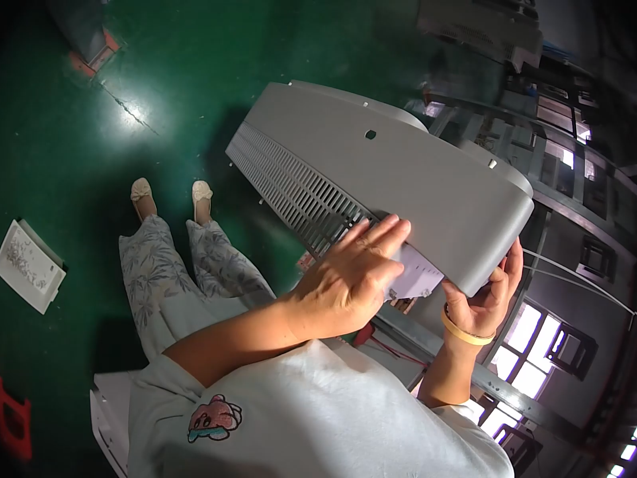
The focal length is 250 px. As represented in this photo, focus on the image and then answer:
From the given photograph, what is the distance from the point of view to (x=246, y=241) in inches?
52.23

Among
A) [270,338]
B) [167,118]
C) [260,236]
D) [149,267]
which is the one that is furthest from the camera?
[260,236]

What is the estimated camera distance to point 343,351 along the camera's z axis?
259mm

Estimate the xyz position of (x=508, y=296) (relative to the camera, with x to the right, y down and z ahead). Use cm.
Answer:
(21.0, 6.1, 20.5)

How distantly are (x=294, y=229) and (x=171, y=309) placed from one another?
27.3cm

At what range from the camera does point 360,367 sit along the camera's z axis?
8.93 inches

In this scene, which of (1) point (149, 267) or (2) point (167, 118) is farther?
(2) point (167, 118)

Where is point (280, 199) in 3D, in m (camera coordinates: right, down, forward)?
(-0.059, -0.061, 0.374)

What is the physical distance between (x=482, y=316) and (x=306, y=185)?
0.283m

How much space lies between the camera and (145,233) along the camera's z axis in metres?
0.640

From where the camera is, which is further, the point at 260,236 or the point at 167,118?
the point at 260,236

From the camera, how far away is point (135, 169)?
760 millimetres

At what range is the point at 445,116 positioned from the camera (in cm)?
190.4

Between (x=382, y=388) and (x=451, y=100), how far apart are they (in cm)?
248.6

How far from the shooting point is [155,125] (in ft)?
2.461

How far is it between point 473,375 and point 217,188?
1.581 metres

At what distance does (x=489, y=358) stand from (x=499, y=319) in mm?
1861

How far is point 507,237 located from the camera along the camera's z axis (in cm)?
17.8

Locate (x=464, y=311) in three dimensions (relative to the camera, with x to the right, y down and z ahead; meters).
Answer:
(0.154, 0.075, 0.217)

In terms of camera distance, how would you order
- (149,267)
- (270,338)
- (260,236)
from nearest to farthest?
(270,338) → (149,267) → (260,236)

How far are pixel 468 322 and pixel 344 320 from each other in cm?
13.6

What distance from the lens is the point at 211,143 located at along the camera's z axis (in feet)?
3.214

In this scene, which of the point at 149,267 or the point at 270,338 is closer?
the point at 270,338
